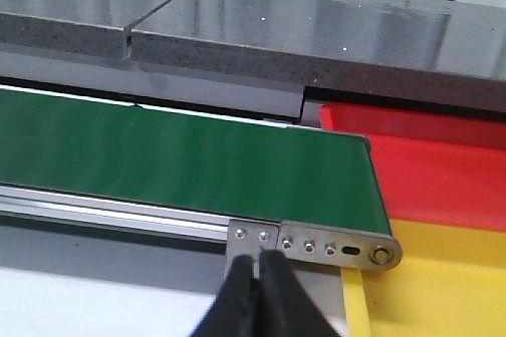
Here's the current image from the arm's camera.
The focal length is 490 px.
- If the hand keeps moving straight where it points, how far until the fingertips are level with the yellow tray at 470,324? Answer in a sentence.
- Along where the gripper points, the separation between its tips and the yellow tray at 470,324 is 7.6 in.
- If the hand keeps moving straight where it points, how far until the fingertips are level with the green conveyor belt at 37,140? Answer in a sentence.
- Along where the gripper points, the separation between its tips and the green conveyor belt at 37,140 is 10.4 in.
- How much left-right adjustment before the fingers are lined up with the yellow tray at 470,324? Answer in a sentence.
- Seen from the wrist camera, the yellow tray at 470,324 is offset from the fingertips by 5.9 in right.
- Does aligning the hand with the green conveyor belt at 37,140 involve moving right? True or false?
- False
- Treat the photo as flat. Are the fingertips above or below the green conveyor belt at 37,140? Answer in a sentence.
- In the photo, the fingertips are below the green conveyor belt at 37,140.
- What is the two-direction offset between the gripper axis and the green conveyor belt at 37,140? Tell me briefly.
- It's 6.8 in left and 2.0 in down.
